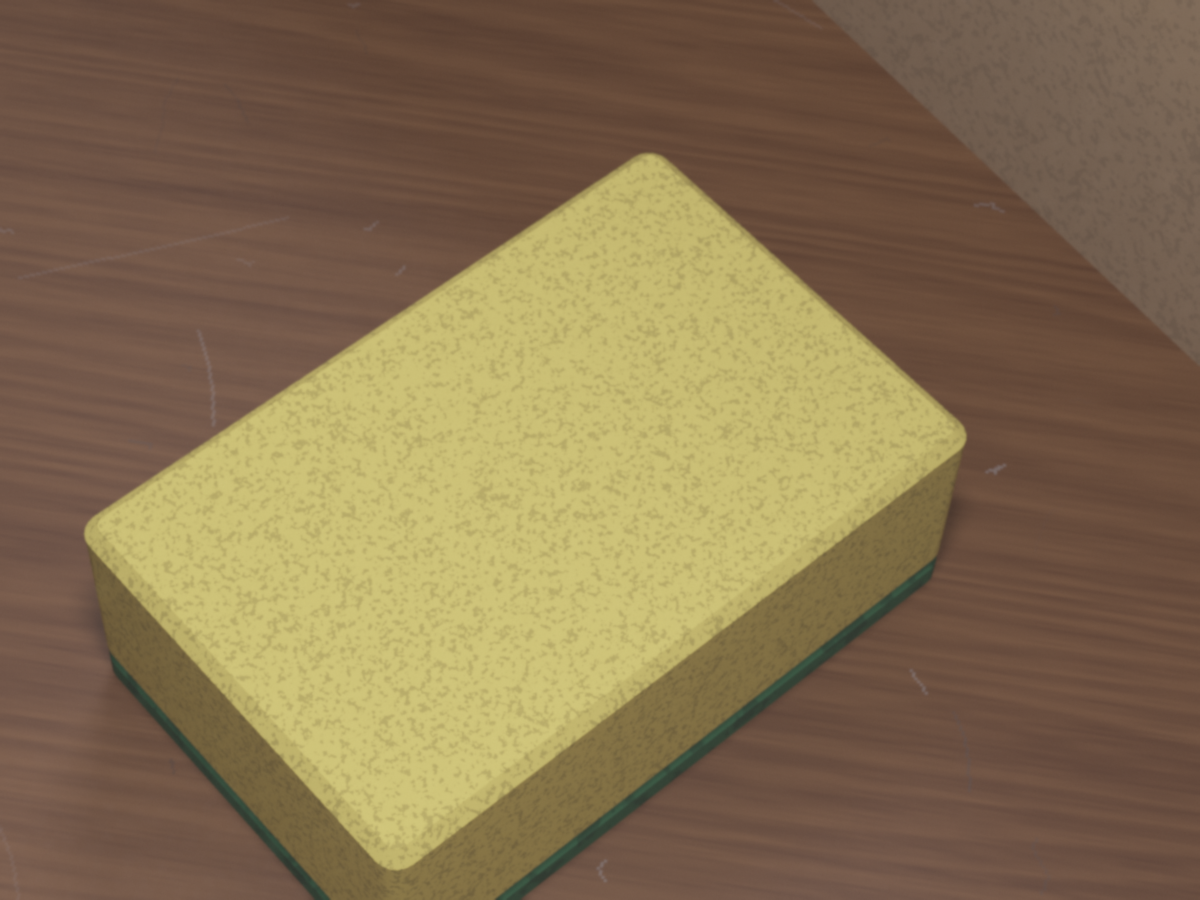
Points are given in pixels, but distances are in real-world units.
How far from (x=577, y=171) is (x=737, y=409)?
89 millimetres

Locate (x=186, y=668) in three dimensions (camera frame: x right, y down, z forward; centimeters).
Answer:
(-5.7, 3.0, 41.2)

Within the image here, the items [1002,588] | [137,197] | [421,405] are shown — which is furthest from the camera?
[137,197]

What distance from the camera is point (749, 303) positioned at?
1.449 feet

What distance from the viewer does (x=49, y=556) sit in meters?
0.46

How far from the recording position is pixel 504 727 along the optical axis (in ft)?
1.31

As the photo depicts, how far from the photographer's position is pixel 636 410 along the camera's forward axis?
0.43 metres

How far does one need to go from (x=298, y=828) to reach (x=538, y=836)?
0.03 meters

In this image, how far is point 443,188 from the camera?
0.50 metres

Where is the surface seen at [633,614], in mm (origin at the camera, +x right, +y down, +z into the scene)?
(5, 23, 411)

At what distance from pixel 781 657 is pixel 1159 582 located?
0.07 m

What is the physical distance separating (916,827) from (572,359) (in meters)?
0.09

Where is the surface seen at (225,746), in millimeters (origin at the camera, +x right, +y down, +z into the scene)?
(-53, 42, 420)

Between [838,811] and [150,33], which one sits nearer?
[838,811]

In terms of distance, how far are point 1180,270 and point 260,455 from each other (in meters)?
0.15

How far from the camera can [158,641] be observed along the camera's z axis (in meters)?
0.42

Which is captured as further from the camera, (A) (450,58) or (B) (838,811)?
(A) (450,58)

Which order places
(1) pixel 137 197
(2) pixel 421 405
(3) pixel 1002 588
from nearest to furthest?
(2) pixel 421 405 < (3) pixel 1002 588 < (1) pixel 137 197

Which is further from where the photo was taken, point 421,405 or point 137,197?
point 137,197

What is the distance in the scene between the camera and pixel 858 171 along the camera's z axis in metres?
0.51

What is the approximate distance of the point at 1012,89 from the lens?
1.611 ft

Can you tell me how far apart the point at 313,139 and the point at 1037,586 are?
0.477 feet

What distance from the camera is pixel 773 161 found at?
1.669ft
